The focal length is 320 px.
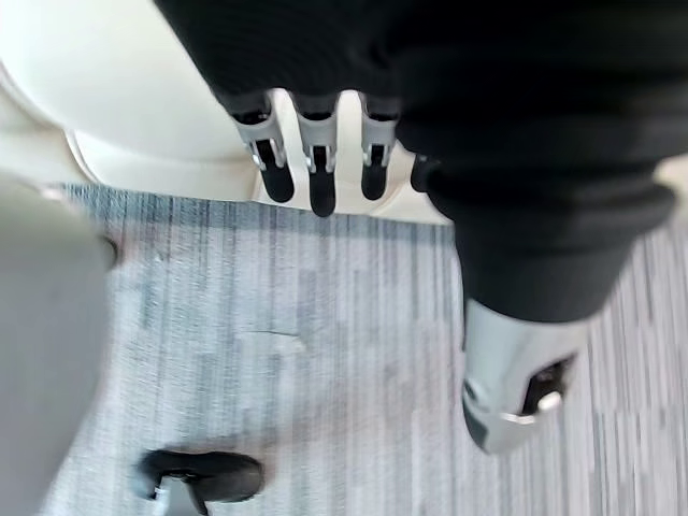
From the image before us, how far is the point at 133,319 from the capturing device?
0.555 m

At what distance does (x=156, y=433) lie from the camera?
55.1cm

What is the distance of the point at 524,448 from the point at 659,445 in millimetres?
522

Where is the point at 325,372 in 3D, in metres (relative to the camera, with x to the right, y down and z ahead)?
(-0.058, 0.216, 0.666)

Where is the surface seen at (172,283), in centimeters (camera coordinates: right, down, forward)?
(-32.3, 3.0, 58.3)

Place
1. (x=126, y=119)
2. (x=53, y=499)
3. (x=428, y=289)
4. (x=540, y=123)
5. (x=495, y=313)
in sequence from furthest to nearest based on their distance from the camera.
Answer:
(x=428, y=289) > (x=53, y=499) > (x=126, y=119) > (x=495, y=313) > (x=540, y=123)

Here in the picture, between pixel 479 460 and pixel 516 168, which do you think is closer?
pixel 516 168

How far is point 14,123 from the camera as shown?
30.2 centimetres

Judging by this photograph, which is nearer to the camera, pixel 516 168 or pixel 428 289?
pixel 516 168

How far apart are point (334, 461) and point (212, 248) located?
1.588 ft

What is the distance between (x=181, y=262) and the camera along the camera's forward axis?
59.2 cm

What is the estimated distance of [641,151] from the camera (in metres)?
0.062

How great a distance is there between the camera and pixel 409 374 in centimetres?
73.4

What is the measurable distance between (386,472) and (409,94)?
0.785m

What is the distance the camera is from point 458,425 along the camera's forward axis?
30.12 inches

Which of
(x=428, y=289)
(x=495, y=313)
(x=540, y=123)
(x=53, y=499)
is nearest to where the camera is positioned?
(x=540, y=123)

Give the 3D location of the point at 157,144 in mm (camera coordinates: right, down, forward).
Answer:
(-204, -127, 341)

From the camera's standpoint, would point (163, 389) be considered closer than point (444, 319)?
Yes

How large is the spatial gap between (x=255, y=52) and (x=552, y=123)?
0.060 metres

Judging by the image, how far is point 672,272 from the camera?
3.416ft

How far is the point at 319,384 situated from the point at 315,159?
1.909ft

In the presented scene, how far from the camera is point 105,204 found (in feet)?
1.820

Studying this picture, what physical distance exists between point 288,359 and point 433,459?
40.7 centimetres
